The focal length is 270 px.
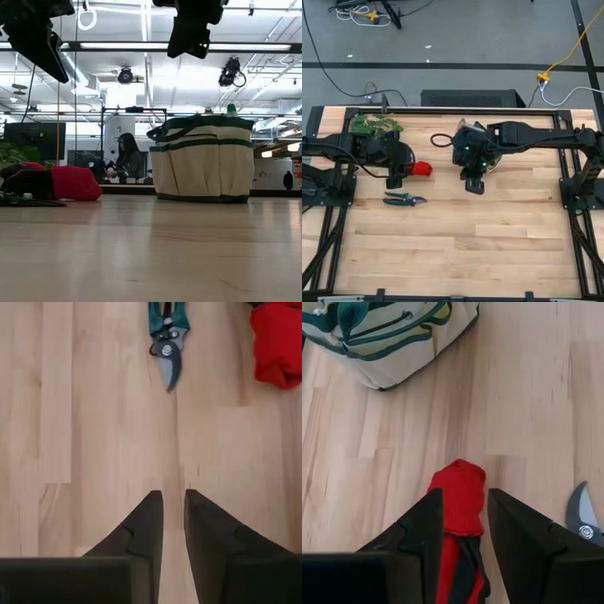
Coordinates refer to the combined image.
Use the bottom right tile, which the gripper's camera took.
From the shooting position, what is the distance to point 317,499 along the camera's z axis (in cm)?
33.8

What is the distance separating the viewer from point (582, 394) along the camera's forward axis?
11.94 inches

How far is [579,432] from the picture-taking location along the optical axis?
0.293 m

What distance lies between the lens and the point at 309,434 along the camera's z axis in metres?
0.369

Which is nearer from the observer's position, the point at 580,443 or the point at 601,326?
the point at 580,443

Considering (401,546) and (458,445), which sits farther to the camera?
(458,445)

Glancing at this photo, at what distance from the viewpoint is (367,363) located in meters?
0.279

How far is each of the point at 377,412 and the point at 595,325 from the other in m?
0.283

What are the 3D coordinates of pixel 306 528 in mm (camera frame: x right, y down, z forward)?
(-184, 94, 330)

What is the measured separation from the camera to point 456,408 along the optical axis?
33.1 centimetres

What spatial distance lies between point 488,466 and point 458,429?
58mm

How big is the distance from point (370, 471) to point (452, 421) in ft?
0.389

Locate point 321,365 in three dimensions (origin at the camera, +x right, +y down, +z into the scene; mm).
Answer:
(-197, -131, 397)

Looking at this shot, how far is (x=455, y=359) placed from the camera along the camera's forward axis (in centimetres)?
35.0

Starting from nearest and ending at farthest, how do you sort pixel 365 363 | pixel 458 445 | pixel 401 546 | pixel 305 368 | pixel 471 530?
1. pixel 401 546
2. pixel 471 530
3. pixel 365 363
4. pixel 458 445
5. pixel 305 368

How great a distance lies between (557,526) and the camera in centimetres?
7.2

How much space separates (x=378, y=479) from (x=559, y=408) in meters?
0.225
